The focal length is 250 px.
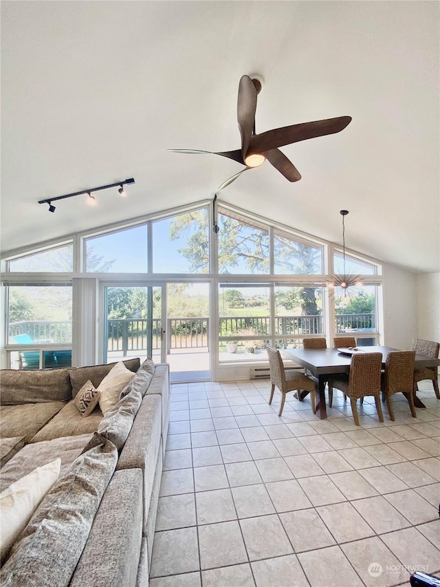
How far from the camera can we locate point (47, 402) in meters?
2.59

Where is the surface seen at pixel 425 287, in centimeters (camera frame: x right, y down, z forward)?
(417, -11, 510)

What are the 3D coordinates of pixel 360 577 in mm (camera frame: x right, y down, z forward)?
(758, 1528, 1354)

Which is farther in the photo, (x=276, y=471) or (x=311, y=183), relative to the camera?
(x=311, y=183)

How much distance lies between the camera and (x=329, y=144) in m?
2.55

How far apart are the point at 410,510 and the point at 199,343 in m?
4.47

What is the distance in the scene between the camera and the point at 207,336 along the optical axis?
18.4 ft

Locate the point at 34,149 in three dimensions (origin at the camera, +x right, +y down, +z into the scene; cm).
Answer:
(-159, -123, 214)

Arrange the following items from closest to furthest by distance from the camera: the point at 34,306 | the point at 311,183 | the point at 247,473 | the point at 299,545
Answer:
1. the point at 299,545
2. the point at 247,473
3. the point at 311,183
4. the point at 34,306

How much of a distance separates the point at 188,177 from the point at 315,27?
2.23 metres

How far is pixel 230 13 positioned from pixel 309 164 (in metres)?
1.74

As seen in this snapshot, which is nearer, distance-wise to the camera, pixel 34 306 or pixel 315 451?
pixel 315 451

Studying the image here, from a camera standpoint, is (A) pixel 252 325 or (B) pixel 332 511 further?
(A) pixel 252 325

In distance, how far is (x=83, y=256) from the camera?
4492 mm

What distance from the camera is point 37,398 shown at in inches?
103

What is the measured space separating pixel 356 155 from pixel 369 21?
1181 mm

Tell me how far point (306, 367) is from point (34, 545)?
3.03m

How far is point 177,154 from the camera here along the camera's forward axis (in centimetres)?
288

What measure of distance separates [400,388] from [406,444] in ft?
2.34

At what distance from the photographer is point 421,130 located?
2.12 meters

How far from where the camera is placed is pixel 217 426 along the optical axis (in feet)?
9.79

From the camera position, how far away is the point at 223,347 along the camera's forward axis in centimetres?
482

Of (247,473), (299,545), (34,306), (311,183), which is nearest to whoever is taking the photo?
(299,545)
